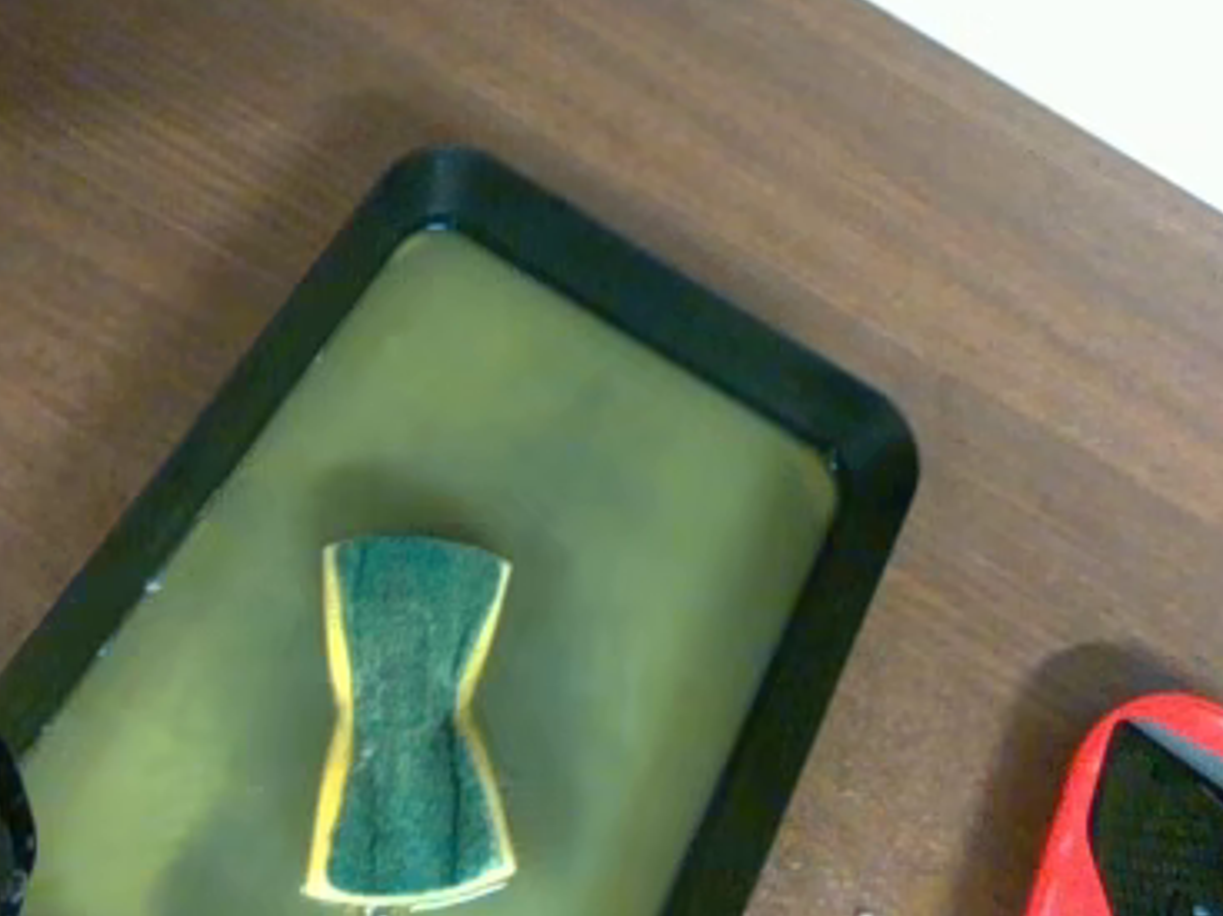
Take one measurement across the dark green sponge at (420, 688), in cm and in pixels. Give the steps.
Actual span ~ 9.2 cm
Endpoints: (408, 903), (429, 541)
Span in the image = sqrt((429 - 408)**2 + (903 - 541)**2) = 363 px
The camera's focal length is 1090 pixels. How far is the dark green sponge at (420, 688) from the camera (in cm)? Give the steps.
Depth = focal length * actual span / span in the image = 1090 * 9.2 / 363 = 27.6 cm
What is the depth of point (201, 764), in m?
0.294
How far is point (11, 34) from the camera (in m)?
0.368
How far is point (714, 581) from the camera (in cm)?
34.9
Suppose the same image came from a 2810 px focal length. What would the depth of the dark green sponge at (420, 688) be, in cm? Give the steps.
Depth = focal length * actual span / span in the image = 2810 * 9.2 / 363 = 71.2 cm
